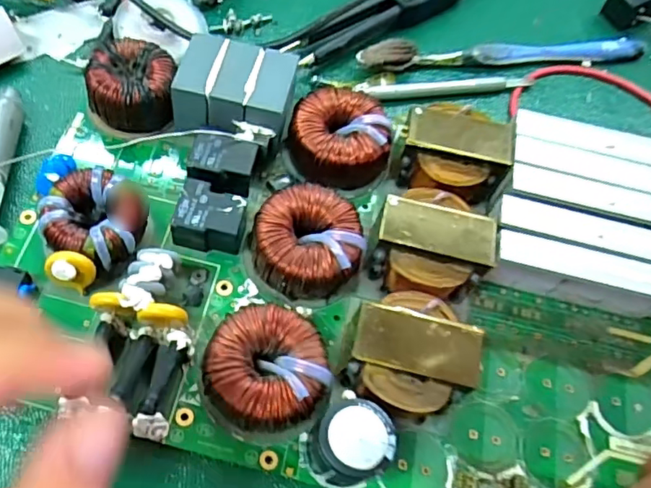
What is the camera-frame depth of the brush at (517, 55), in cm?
34.2
